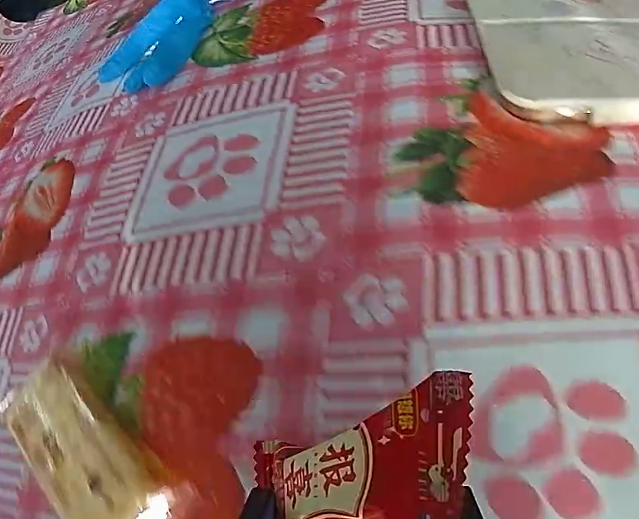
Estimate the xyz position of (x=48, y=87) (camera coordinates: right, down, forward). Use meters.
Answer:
(-0.225, -0.155, 0.367)

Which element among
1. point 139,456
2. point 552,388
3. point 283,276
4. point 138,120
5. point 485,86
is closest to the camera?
point 552,388

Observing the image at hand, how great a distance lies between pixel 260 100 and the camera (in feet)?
0.771

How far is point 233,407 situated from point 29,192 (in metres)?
0.209

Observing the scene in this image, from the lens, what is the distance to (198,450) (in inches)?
5.68

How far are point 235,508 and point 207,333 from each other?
0.060 meters

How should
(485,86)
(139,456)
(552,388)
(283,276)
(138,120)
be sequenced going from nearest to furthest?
1. (552,388)
2. (139,456)
3. (283,276)
4. (485,86)
5. (138,120)

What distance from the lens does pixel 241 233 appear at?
18.8 cm

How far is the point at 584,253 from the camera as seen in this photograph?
5.54 inches

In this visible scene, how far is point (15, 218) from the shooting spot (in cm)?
25.9

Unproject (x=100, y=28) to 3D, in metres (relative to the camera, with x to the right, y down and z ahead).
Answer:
(-0.199, -0.220, 0.403)

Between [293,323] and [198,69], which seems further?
[198,69]

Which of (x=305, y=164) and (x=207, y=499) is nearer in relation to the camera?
(x=207, y=499)

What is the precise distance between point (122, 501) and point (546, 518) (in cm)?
12.1

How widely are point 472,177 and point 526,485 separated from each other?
0.339ft

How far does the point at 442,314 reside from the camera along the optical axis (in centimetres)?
14.4

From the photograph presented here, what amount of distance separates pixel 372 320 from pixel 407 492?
0.067 metres

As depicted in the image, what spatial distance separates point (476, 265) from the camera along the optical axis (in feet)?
0.491

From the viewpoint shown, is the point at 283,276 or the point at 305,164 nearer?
the point at 283,276

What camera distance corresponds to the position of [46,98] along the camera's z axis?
35.2cm

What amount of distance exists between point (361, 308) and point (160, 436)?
0.076 meters

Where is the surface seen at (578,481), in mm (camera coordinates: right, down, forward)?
(65, 53, 106)

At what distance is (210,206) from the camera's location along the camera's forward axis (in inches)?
7.98
